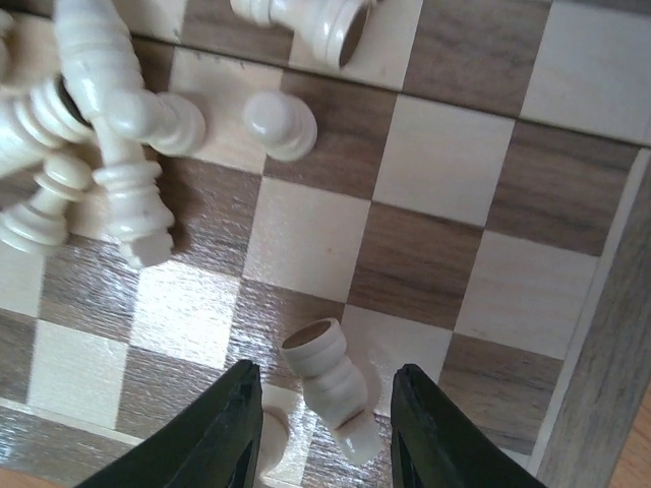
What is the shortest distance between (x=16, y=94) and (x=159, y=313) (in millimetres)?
76

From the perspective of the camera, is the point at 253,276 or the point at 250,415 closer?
the point at 250,415

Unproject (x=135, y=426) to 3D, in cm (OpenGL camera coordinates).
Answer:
(-6.0, -5.8, -12.5)

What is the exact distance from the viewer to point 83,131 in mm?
103

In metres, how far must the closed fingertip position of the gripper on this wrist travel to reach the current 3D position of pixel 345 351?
0.019

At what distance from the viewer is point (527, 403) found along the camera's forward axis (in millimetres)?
110

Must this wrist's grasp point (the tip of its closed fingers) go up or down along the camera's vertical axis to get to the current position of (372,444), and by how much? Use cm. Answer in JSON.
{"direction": "down", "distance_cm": 2.2}

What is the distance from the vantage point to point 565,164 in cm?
10.1

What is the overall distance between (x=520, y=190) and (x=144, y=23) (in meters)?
0.110

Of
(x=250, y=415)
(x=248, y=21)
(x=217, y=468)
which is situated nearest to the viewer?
(x=217, y=468)

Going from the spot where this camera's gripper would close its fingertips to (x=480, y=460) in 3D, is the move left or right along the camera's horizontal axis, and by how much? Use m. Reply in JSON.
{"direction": "right", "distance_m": 0.020}

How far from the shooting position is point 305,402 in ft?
0.350

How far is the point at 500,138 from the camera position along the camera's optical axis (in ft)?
0.334

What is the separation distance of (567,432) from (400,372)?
0.061m

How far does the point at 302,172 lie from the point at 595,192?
7.6 cm

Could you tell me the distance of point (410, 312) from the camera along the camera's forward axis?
11.0cm

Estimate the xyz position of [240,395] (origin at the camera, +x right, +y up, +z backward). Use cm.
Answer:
(-1.6, -2.9, -7.3)

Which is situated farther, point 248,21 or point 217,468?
point 248,21

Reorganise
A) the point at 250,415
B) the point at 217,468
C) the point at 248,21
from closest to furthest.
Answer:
the point at 217,468
the point at 250,415
the point at 248,21

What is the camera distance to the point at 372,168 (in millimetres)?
106

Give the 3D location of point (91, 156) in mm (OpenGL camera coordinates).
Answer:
(-67, 25, -113)

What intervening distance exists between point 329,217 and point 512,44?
64 mm

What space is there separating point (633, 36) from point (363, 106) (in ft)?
0.219

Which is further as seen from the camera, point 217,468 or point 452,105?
point 452,105

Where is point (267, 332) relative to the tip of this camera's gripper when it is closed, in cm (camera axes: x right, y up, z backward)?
(-1.8, 0.6, -2.0)

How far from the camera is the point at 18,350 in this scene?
0.126 m

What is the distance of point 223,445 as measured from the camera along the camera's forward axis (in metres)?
0.065
